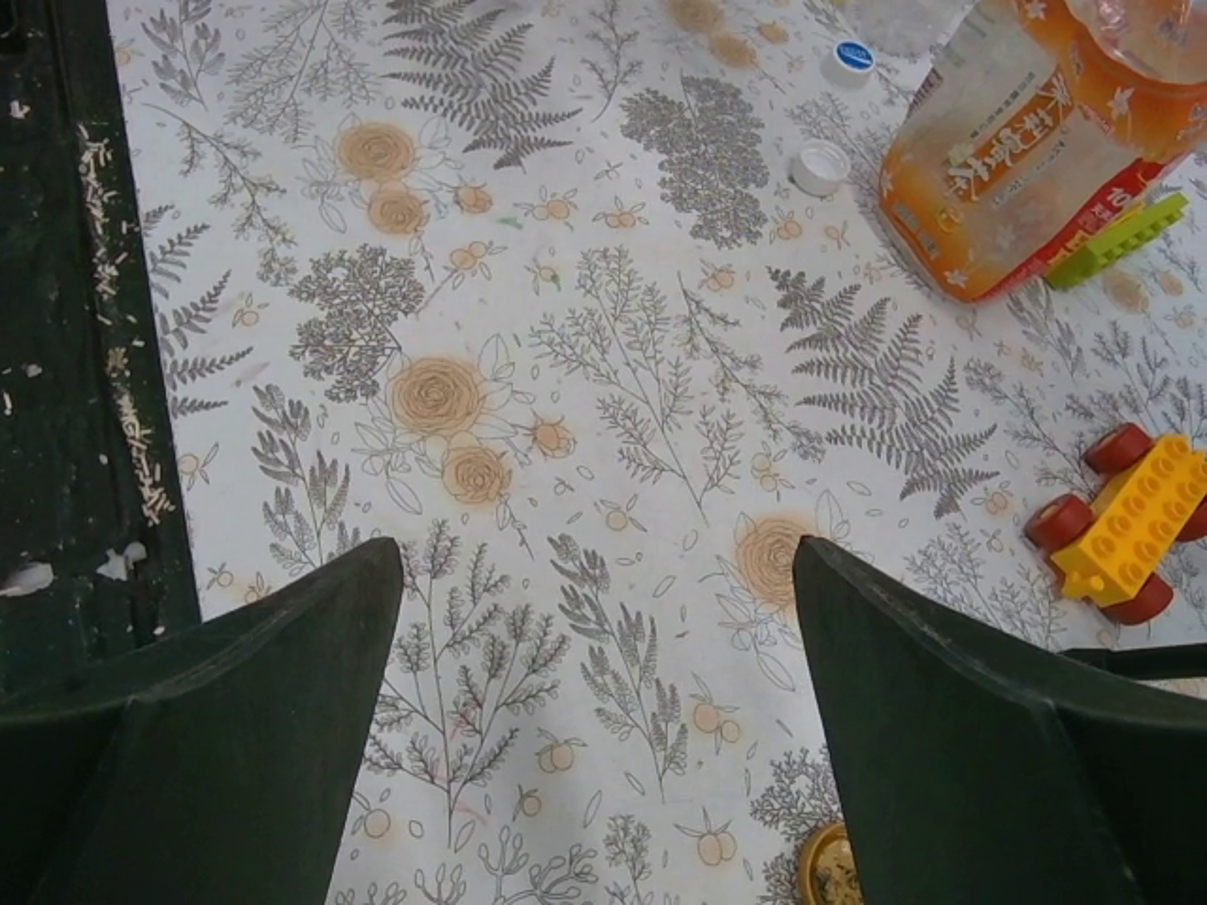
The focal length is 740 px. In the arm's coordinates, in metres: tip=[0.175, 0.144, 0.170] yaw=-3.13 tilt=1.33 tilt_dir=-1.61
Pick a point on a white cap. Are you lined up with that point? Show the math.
White cap: pixel (819, 168)
Where the gripper would land if lowered vertically: (525, 683)
Gap right in the image ~ 0.155 m
Gap up in the image ~ 0.292 m
Image right, in the arm's axes = (cos(yaw), sin(yaw)) = (cos(-3.13), sin(-3.13)) = (-1.000, -0.012)
Image up, in the arm's axes = (-sin(yaw), cos(yaw)) = (0.012, -1.000)
Move = gap right * image right + gap up * image up = 0.155 * (-1.000, -0.012) + 0.292 * (0.012, -1.000) = (-0.151, -0.294) m
Target = tip + move = (0.175, 0.144) + (-0.151, -0.294) = (0.024, -0.150) m
Distance to move = sqrt((-0.151)**2 + (-0.294)**2) = 0.331 m
Lined up (within 0.02 m)? 0.331 >= 0.02, so no
